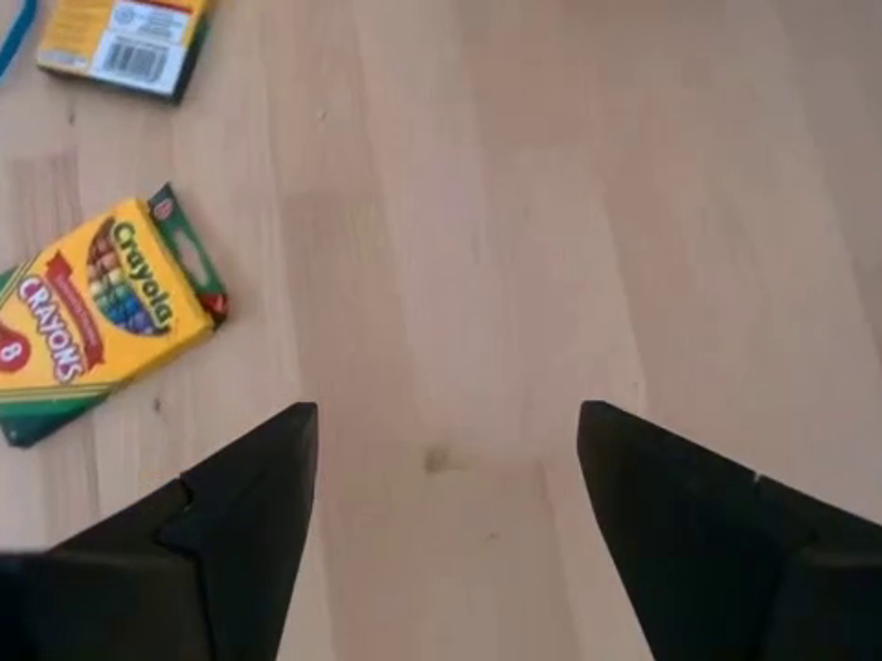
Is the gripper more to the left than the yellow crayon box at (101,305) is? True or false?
False.

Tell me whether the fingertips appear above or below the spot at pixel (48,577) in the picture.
Above.

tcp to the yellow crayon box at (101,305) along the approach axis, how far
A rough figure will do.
Approximately 15 centimetres.

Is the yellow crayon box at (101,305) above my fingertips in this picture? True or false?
True.

